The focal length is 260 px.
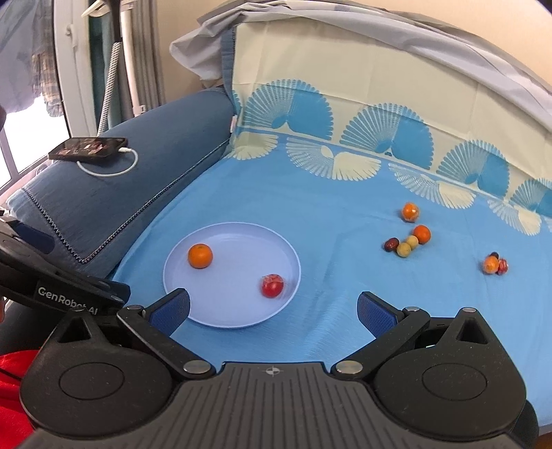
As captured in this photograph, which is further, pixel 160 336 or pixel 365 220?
pixel 365 220

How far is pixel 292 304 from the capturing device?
344 millimetres

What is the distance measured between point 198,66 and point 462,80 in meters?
0.80

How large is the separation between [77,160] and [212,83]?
0.57 m

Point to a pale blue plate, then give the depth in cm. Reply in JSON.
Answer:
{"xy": [234, 316], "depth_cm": 32.1}

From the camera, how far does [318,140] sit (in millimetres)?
699

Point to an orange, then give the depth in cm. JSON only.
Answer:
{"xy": [200, 255], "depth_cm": 37.1}

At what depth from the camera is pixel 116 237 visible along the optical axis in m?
0.36

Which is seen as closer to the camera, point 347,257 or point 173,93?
point 347,257

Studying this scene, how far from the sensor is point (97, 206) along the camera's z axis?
328 mm

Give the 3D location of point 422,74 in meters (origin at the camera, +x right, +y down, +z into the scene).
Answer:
(0.397, -0.422, 0.511)

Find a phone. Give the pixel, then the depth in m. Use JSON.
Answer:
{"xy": [88, 148], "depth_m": 0.345}

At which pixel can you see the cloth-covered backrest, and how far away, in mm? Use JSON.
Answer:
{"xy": [362, 79], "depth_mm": 577}

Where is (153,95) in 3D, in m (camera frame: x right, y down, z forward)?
(-0.519, -0.587, 0.910)

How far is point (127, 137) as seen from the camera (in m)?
0.41

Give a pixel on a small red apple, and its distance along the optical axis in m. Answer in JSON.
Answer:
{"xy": [272, 285], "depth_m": 0.340}

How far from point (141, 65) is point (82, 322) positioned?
1.08 meters

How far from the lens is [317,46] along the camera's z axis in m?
0.56

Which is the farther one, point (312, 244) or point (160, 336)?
point (312, 244)

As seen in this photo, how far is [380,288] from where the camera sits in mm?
365

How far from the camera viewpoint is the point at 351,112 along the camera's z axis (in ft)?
2.07

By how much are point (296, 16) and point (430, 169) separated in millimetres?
573
